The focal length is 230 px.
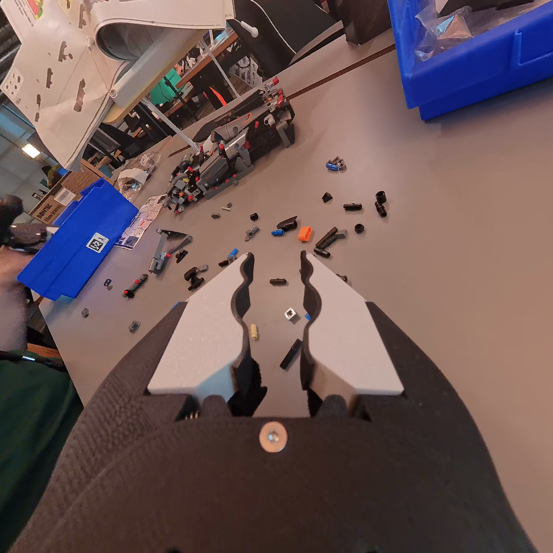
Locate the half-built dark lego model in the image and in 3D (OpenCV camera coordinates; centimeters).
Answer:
[236, 149], at (-5.9, -18.7, 34.2)

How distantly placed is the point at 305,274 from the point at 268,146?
0.311 m

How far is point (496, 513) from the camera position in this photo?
0.140 feet

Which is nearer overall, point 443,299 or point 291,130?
point 443,299

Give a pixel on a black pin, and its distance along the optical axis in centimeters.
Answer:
[277, 281], 21.1 centimeters

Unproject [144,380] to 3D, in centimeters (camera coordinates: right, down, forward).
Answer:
(-3.6, 2.9, 6.4)

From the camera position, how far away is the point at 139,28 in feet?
1.154

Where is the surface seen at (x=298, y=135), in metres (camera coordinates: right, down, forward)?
(0.033, -0.212, 0.348)

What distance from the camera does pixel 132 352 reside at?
72 mm

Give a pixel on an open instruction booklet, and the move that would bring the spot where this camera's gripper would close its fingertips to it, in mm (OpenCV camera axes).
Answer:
[75, 45], offset (-348, -384, 248)

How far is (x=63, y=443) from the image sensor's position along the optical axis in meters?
0.276

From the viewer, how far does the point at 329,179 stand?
254 mm

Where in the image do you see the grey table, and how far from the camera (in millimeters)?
(434, 269), 149 millimeters

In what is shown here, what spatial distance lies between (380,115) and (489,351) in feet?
0.870

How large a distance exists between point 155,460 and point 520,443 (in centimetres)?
13.8

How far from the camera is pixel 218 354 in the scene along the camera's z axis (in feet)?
0.234

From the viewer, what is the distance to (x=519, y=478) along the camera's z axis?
92mm

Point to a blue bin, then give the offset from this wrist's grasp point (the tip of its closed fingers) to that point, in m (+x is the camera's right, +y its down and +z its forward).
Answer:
[81,239], offset (-0.443, -0.069, 0.373)

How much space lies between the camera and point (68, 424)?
29.2 centimetres

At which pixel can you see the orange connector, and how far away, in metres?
(305, 233), 0.219 metres

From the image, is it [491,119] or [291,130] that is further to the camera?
[291,130]

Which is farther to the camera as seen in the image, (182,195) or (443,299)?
(182,195)

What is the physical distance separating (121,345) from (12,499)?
0.156m
